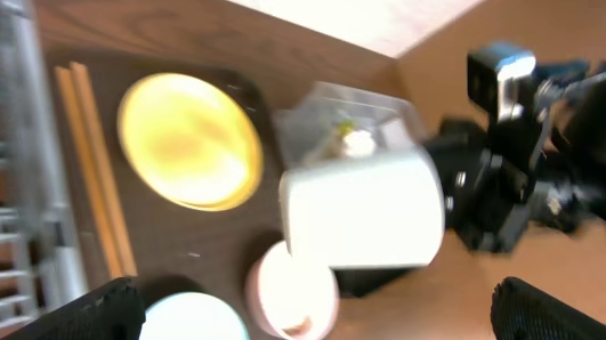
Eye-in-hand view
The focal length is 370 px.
Along the gripper's pointing direction, the bowl at (292, 296) lies ahead of the fingertips by 0.293m.
The straight-line distance between the gripper tips and the yellow plate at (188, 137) is 0.412m.
The left/right displacement of the bowl at (292, 296) relative to the tool tip is 0.026m left.
